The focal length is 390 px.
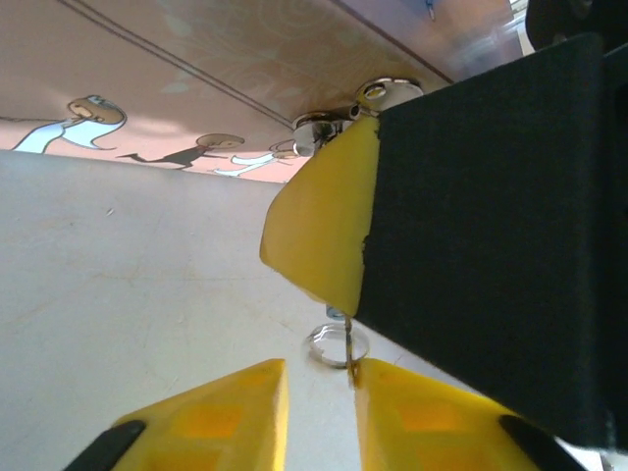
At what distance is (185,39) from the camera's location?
0.070 metres

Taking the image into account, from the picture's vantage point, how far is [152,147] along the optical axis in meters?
0.114

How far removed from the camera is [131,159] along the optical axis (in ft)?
0.394

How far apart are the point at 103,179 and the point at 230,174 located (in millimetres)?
46

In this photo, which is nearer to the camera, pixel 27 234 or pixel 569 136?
pixel 569 136

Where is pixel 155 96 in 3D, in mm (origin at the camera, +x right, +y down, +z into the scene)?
(-36, -31, 87)

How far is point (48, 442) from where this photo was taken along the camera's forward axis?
0.304 feet

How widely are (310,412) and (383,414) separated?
10.0 cm

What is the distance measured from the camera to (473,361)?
0.053m

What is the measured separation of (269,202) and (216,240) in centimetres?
3.3

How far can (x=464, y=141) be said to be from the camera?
0.062m

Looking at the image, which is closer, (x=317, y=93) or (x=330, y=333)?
(x=317, y=93)

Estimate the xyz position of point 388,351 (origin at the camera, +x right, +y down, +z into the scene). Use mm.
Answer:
(38, 61, 201)

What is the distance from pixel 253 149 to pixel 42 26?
0.069 meters

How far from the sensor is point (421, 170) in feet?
0.211

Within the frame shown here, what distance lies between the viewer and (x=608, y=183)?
0.052 m

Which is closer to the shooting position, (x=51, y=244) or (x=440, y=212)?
(x=440, y=212)
